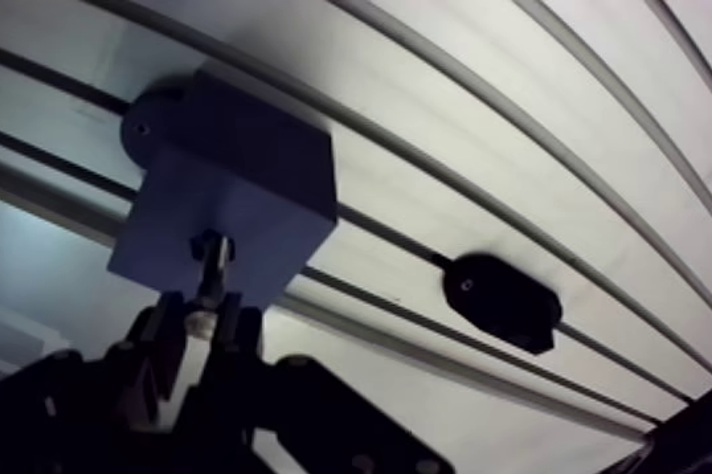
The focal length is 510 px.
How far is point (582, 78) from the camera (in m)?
0.214
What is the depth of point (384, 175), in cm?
26.2
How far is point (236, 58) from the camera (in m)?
0.226
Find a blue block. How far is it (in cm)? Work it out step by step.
Location: (236, 159)
Opposite edges: (145, 174), (336, 208)
Size in the image = sqrt((336 - 145)**2 + (208 - 174)**2) = 194 px
Actual size ~ 7.5 cm
Depth = focal length * actual size / size in the image = 510 * 7.5 / 194 = 19.7 cm
